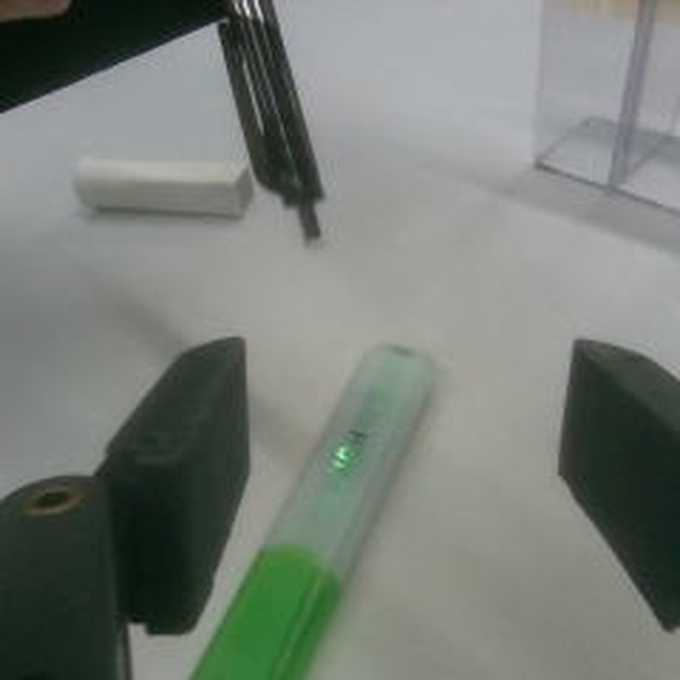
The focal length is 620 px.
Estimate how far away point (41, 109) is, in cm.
42.6
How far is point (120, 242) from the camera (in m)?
0.299
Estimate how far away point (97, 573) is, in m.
0.055
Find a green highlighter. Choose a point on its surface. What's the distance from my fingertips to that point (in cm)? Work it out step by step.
Where the fingertips would meet: at (399, 376), depth: about 11.2 cm
Green highlighter: at (341, 491), depth: about 17.3 cm
Ahead = object depth - fingertip depth = 17.3 - 11.2 = 6.1 cm
Right of the fingertips: about -1.1 cm
Down from the fingertips: about 3.6 cm
Straight-line distance = sqrt(ahead^2 + right^2 + down^2) = sqrt(6.1^2 + (-1.1)^2 + 3.6^2) = 7.2 cm
